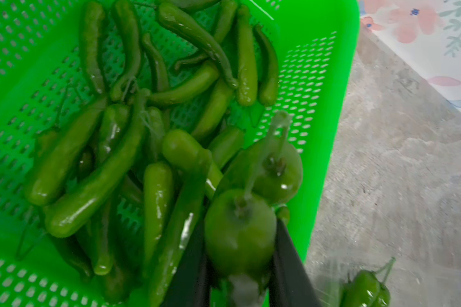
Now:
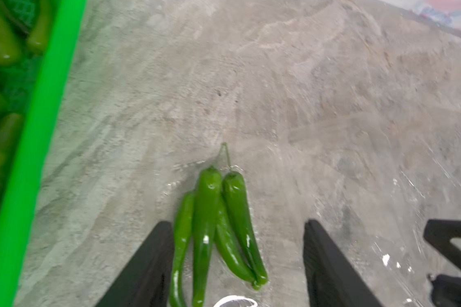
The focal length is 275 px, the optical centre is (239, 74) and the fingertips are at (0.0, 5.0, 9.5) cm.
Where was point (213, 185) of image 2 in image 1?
[372, 293]
